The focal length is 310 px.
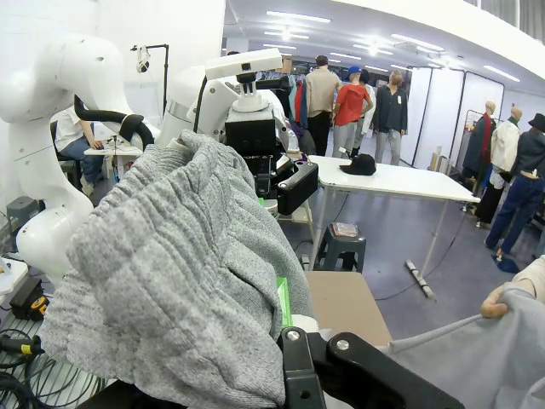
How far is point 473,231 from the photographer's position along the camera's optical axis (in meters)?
3.289

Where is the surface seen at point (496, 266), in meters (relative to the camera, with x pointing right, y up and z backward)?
(2.301, -0.528, -2.573)

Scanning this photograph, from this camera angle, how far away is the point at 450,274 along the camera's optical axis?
8.072ft

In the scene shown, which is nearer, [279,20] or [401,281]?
[401,281]

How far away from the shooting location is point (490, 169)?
11.091ft

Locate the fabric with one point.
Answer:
(187, 281)

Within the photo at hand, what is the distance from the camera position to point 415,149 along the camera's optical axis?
5723 millimetres

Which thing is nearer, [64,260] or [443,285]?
[64,260]

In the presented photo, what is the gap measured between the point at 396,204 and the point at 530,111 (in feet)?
12.777

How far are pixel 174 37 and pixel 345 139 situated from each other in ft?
8.553

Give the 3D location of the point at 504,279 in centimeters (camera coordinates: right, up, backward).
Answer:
(225.4, -63.1, -236.2)

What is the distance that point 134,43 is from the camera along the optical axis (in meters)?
3.362

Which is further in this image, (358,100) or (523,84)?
(523,84)

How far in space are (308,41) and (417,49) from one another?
90.93 inches

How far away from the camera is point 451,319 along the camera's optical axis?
192.6 cm

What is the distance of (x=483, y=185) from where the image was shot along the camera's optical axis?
353.5cm

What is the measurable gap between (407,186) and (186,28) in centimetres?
335.1

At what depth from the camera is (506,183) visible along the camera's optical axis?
3.183 meters
